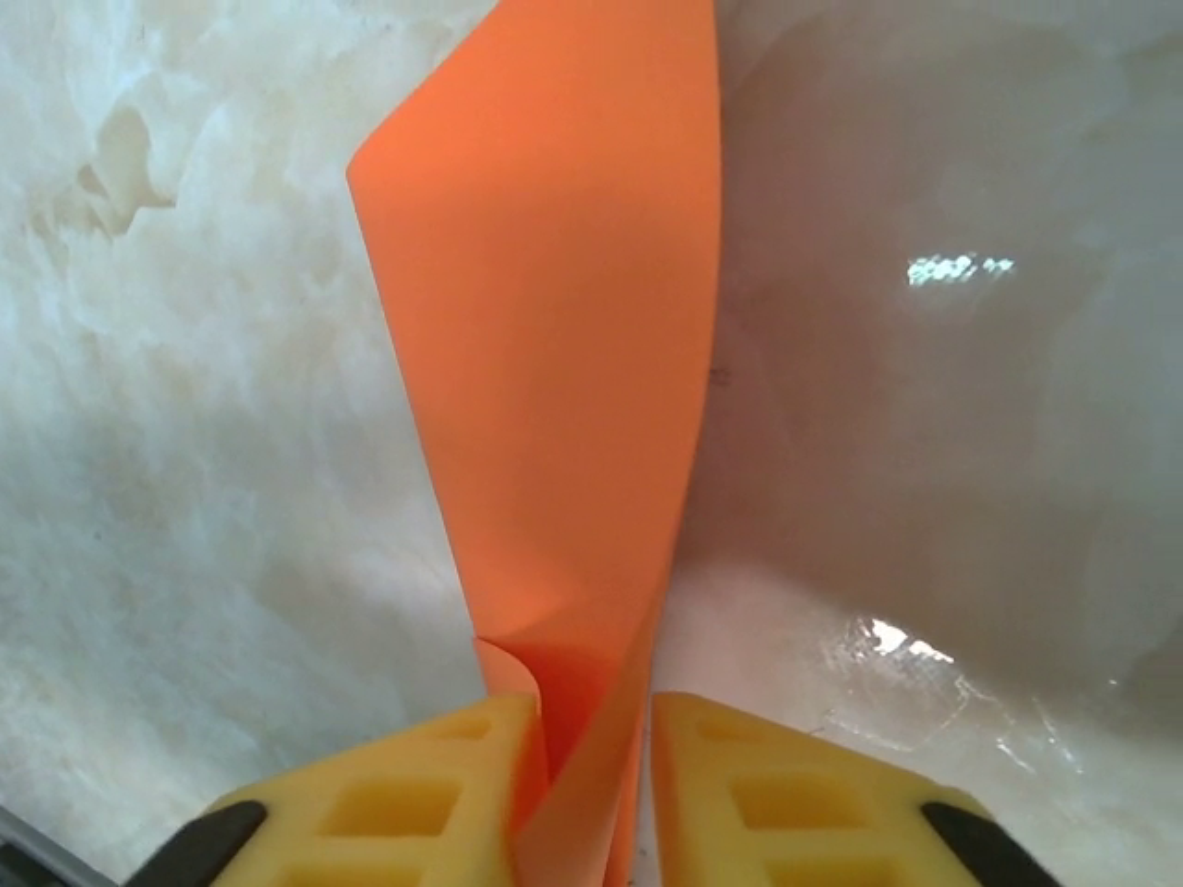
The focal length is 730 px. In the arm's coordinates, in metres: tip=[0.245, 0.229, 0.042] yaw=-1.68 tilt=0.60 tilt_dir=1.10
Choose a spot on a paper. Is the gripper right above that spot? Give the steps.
Paper: at (557, 370)
Spot straight below the gripper: (708, 617)
Offset right in the image ≈ -0.028 m
Offset up in the image ≈ 0.040 m
Image right, in the arm's axes = (cos(yaw), sin(yaw)) = (cos(-1.68), sin(-1.68)) = (-0.109, -0.994)
Image up, in the arm's axes = (-sin(yaw), cos(yaw)) = (0.994, -0.109)
Move = offset right × image right + offset up × image up = -0.028 × (-0.109, -0.994) + 0.040 × (0.994, -0.109) = (0.043, 0.023) m
Target = tip + move = (0.245, 0.229) + (0.043, 0.023) = (0.288, 0.252) m
Length of the move = √(0.043² + 0.023²) = 0.049 m
Lined up (within 0.02 m)? 0.049 ≥ 0.02, so no
